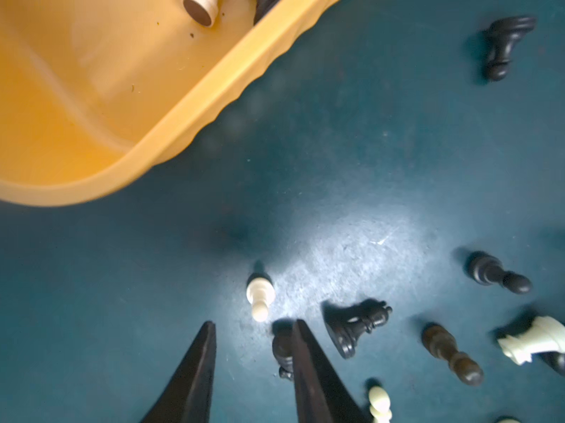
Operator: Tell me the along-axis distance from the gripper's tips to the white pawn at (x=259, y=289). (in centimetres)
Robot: About 3.6 cm.
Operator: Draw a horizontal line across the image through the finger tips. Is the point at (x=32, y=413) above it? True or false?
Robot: False.
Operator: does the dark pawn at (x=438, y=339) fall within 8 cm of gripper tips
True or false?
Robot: False.
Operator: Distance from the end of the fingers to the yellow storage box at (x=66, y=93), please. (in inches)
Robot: About 5.8 in.
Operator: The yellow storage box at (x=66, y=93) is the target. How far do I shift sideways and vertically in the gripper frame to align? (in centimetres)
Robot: 9.7 cm left, then 8.2 cm up.
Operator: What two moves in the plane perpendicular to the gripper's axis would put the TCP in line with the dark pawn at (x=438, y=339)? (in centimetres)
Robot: 10.3 cm right, then 3.3 cm down.
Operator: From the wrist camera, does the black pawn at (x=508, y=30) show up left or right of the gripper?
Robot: Right.
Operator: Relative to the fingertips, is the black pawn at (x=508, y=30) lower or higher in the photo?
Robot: Higher.
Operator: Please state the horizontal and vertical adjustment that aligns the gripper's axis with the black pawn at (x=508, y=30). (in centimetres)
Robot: 11.7 cm right, then 10.7 cm up.
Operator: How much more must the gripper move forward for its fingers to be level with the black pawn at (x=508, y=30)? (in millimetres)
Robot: About 68 mm.
